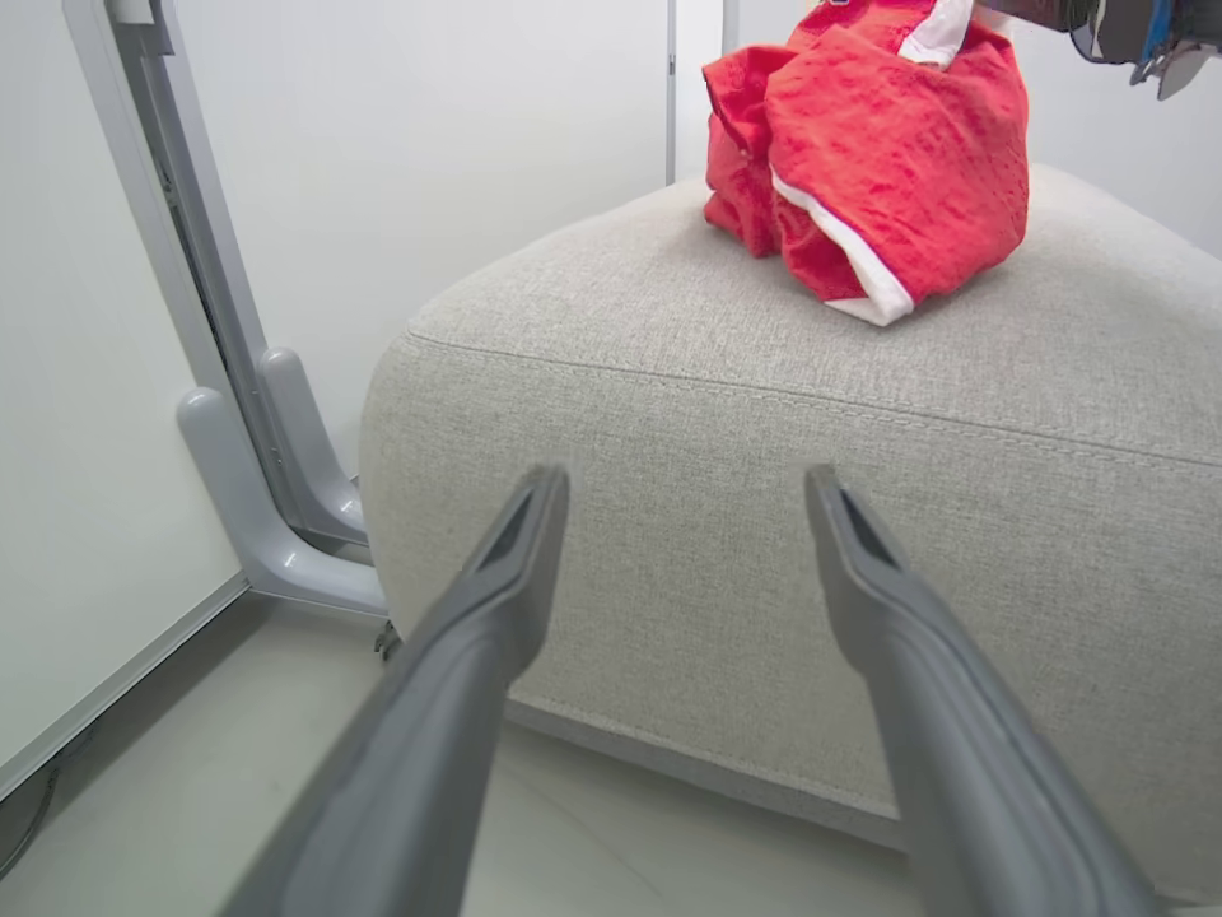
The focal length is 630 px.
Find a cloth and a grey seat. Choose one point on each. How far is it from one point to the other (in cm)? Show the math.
Cloth: at (867, 163), depth ≈ 27.8 cm
Grey seat: at (1172, 501), depth ≈ 22.6 cm
Offset across the image ≈ 17.7 cm
Depth offset = 27.8 - 22.6 = 5.2 cm
Straight-line distance = sqrt(offset across the image^2 + depth offset^2) = sqrt(17.7^2 + 5.2^2) = 18.4 cm
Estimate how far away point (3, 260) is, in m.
0.340
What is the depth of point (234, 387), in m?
0.508
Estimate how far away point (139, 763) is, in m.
0.457
